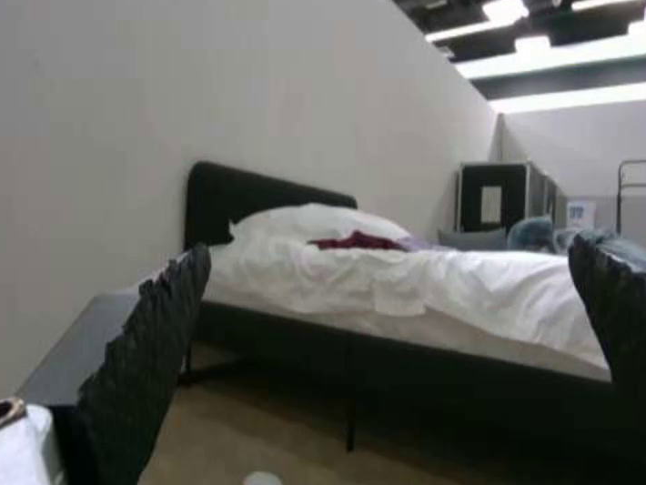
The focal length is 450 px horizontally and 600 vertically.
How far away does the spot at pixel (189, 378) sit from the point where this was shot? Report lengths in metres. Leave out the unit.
2.24
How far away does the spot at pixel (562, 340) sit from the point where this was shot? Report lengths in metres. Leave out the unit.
1.16
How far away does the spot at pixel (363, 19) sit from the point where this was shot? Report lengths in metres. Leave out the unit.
3.41
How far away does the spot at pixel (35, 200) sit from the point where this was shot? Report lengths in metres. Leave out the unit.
1.75
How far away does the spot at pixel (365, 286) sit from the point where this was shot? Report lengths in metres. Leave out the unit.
1.59
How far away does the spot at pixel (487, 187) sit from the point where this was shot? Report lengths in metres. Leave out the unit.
4.77
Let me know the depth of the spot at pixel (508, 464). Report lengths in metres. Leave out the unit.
1.52
